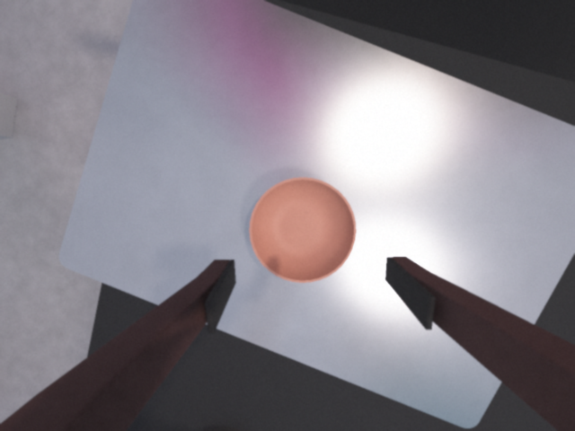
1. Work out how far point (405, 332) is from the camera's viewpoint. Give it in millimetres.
roughly 355 mm
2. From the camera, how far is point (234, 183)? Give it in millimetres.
roughly 342 mm
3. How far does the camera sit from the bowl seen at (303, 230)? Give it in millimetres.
roughly 341 mm
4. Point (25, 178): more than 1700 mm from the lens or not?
no
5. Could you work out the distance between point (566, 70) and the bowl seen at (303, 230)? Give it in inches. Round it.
roughly 32 in
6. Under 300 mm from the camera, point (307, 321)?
no
